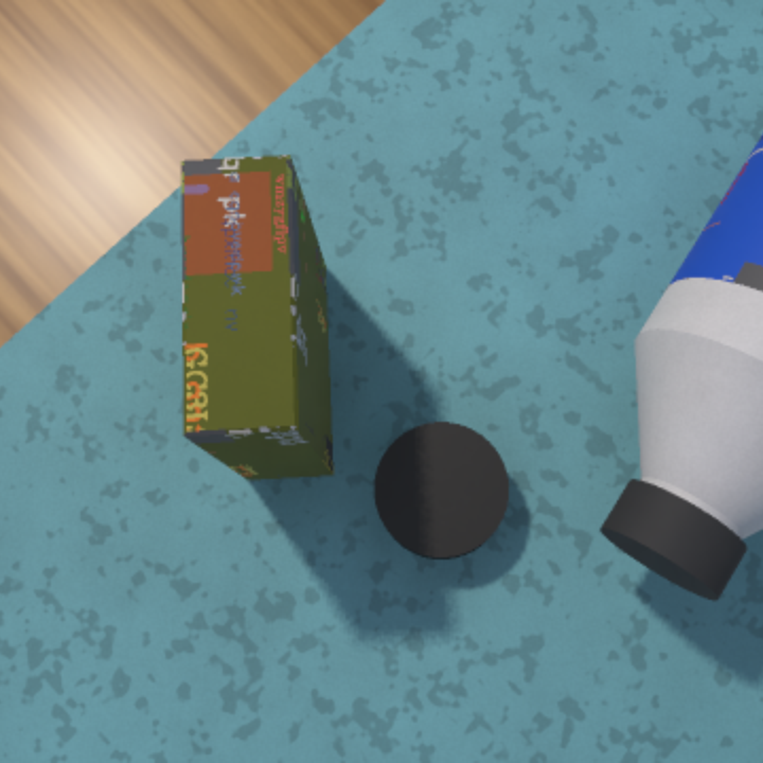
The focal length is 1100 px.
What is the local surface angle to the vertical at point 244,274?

90 deg

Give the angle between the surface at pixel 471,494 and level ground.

0 deg

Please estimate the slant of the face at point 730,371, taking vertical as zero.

51 deg

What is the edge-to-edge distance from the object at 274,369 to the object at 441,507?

11 mm

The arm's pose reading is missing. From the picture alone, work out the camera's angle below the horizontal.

78 deg

